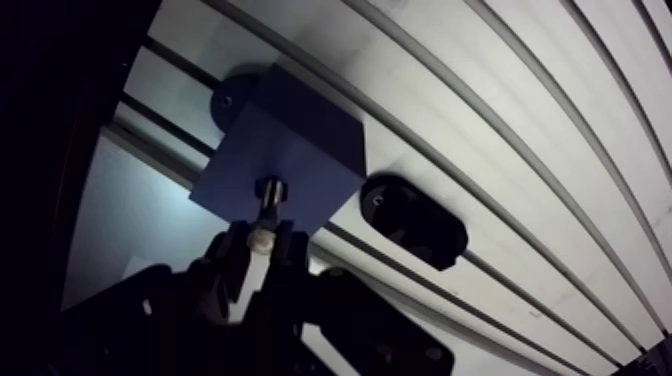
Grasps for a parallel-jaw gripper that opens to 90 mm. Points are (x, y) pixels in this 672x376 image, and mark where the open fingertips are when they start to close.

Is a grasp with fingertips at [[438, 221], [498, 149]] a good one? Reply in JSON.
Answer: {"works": false, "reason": "finger_hits_object"}

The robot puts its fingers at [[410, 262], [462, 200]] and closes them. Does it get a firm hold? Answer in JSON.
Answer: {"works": true}

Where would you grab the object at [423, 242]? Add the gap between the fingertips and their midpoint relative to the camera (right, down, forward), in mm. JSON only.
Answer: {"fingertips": [[394, 247], [443, 196]], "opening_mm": 60, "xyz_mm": [66, 19, 290]}

